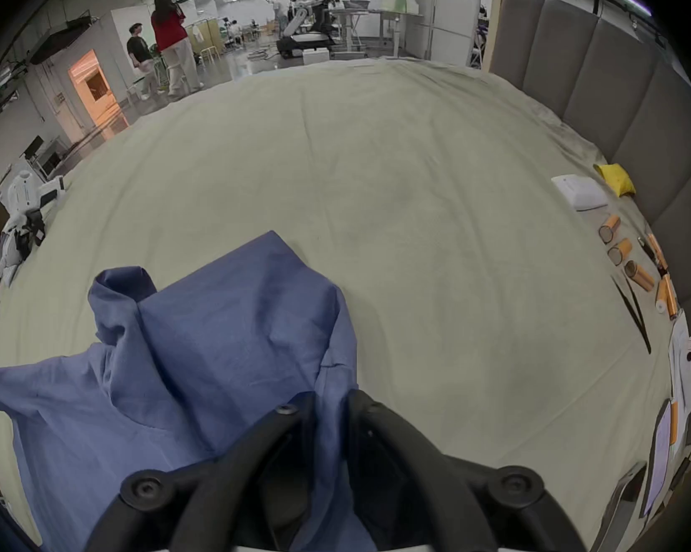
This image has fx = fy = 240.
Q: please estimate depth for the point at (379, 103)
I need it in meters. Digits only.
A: 0.27
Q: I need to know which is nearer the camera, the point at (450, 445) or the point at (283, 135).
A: point at (450, 445)
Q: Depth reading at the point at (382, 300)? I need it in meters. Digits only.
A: 0.13
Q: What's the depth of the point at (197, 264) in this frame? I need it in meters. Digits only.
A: 0.15
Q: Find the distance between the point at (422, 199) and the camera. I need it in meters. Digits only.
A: 0.17
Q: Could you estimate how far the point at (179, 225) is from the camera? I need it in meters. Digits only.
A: 0.17
